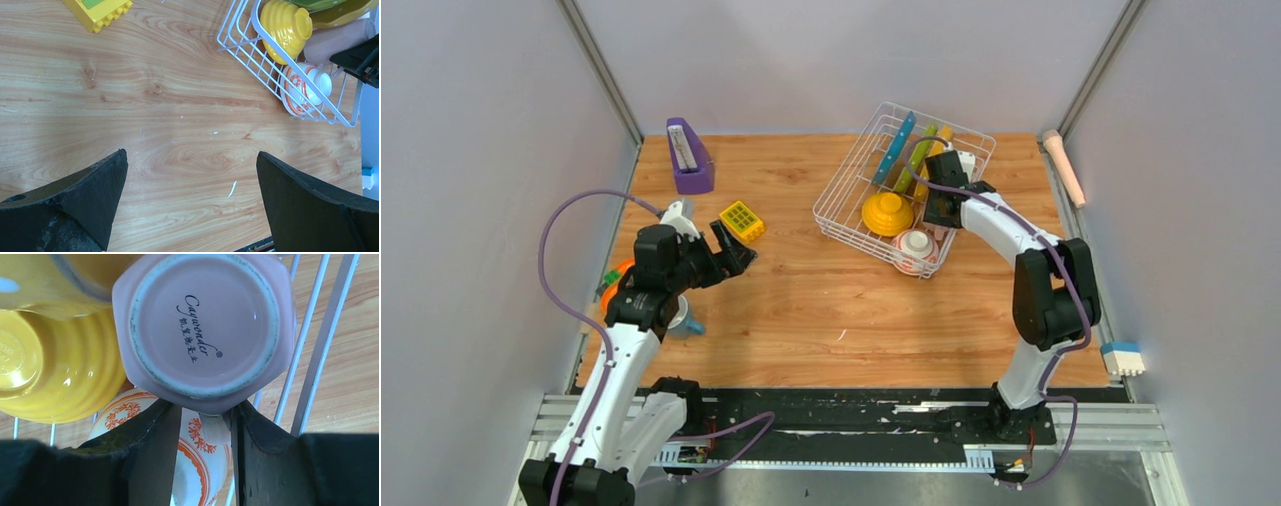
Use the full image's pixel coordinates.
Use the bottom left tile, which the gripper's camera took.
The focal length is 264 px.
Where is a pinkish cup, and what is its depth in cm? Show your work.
Location: (203, 314)
Edges: (130, 379), (279, 260)
Apparent span = √((279 - 130)² + (379 - 260)²) = 191 px
Actual span ≈ 6.6 cm
Distance = focal length × actual span / apparent span = 264 × 6.6 / 191 = 9.1 cm
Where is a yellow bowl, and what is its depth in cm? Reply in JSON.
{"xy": [31, 370], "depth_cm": 14.8}
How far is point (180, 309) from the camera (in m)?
0.084
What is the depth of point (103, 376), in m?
0.178
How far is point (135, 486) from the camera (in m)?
0.065
